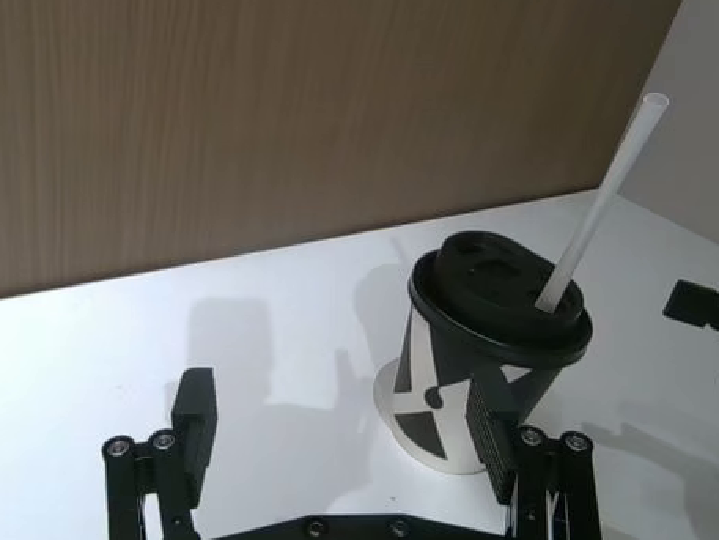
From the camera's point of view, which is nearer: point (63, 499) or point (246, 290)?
Point (63, 499).
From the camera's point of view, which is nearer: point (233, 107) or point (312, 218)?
Point (233, 107).
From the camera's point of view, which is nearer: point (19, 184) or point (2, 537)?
Point (2, 537).
